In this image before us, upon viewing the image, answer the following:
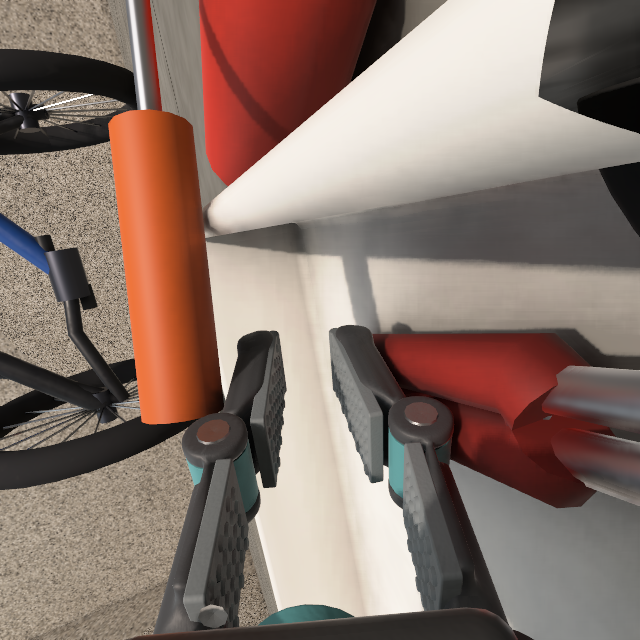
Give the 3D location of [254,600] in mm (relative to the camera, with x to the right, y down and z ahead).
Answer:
(-476, 2040, 3143)

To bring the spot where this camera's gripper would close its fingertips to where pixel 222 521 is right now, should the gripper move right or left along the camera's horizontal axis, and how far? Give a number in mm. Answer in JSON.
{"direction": "left", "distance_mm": 17}

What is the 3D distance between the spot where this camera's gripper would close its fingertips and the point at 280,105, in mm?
94

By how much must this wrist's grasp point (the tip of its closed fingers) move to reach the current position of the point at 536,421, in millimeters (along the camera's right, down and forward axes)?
(42, -1, -55)

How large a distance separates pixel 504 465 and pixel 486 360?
0.067 feet

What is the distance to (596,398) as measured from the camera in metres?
0.06

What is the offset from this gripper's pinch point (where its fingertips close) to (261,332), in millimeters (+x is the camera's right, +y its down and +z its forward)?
(-17, -16, 4)

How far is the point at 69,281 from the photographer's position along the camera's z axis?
5.107 feet

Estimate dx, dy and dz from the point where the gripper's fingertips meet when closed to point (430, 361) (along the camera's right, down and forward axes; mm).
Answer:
(28, -10, -32)

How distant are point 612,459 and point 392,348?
69mm

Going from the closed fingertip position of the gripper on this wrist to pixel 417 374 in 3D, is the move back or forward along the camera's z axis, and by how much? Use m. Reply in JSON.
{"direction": "back", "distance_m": 0.025}

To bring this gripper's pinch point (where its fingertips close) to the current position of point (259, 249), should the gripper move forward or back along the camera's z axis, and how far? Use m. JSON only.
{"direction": "forward", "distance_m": 0.106}

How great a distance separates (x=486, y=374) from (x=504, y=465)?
18 mm

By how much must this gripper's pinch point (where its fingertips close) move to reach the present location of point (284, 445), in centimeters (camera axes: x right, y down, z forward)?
(-2.0, 5.7, 13.1)

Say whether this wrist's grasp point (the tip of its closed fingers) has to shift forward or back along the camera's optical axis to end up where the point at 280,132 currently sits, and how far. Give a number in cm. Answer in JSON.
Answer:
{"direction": "forward", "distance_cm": 2.3}

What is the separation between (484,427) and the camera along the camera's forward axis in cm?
9.1

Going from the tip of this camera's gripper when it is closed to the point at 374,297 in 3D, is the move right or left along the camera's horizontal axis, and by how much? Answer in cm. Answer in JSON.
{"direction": "right", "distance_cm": 2.4}

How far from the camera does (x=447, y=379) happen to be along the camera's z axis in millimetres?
95

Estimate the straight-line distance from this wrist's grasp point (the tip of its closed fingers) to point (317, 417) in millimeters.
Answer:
142

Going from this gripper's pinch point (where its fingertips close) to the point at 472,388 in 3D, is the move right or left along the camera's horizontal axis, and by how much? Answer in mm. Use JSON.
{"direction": "right", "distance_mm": 32}
